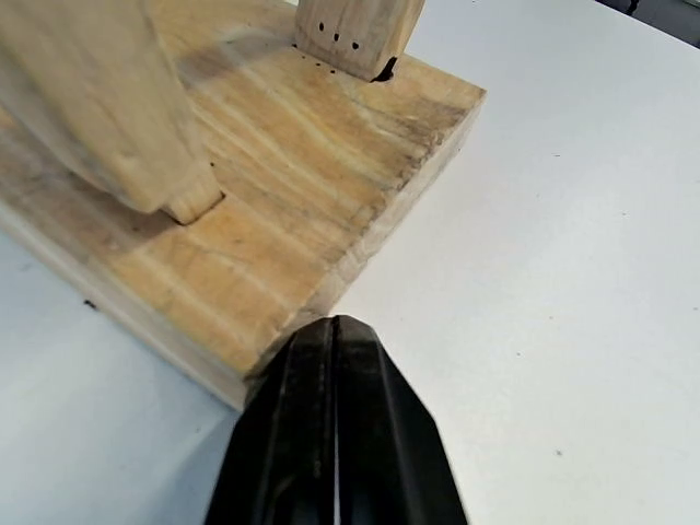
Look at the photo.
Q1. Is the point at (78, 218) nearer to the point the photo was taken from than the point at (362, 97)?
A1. Yes.

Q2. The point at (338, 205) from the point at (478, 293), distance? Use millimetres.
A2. 60

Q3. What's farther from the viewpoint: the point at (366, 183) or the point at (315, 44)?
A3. point at (315, 44)

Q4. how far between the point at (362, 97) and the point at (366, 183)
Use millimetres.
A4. 44

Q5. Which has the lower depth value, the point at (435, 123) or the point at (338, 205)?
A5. point at (338, 205)

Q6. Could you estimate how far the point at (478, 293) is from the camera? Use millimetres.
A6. 119

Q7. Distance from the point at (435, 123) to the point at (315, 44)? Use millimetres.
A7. 59

